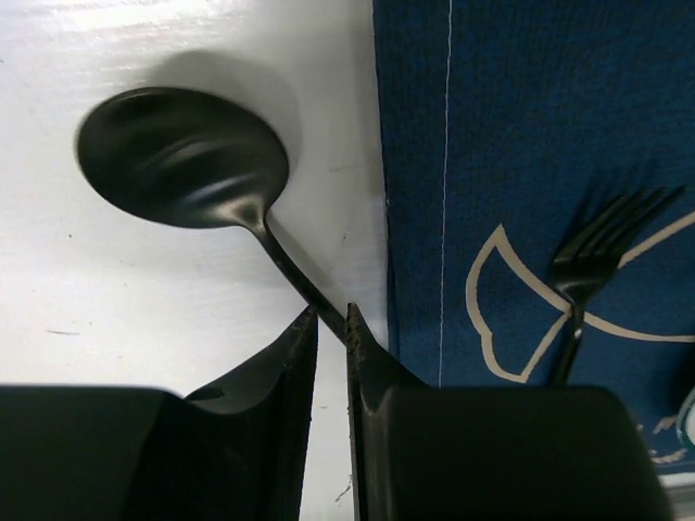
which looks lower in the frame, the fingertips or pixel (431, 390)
pixel (431, 390)
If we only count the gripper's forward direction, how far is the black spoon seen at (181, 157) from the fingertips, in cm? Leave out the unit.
1.1
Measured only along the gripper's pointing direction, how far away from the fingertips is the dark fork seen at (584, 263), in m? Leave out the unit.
0.019
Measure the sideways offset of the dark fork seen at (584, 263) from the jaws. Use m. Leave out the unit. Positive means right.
+0.094
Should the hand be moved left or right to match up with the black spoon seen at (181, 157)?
left
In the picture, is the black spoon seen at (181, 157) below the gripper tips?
no
